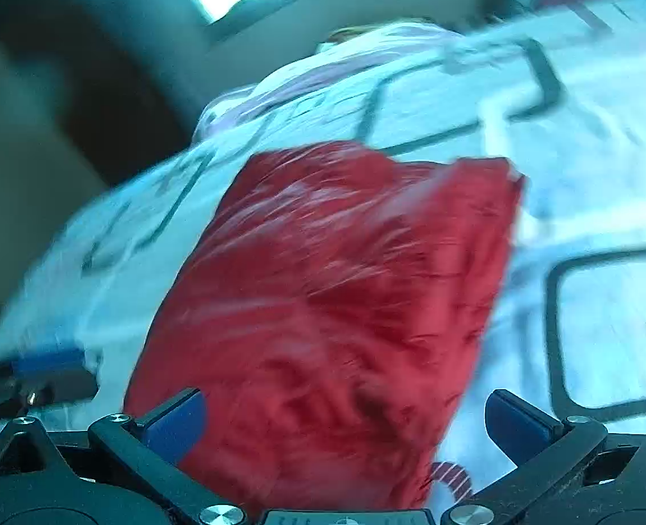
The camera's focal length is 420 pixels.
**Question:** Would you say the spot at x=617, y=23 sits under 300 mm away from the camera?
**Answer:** no

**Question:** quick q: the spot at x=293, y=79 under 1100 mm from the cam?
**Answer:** yes

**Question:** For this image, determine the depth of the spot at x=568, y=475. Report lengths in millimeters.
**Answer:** Maybe 61 mm.

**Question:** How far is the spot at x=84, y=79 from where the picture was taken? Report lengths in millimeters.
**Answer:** 2037 mm or so.

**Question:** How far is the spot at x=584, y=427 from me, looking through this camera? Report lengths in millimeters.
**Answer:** 76 mm or so.

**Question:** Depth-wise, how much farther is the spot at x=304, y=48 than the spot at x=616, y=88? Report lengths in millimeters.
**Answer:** I'd say 1550 mm.

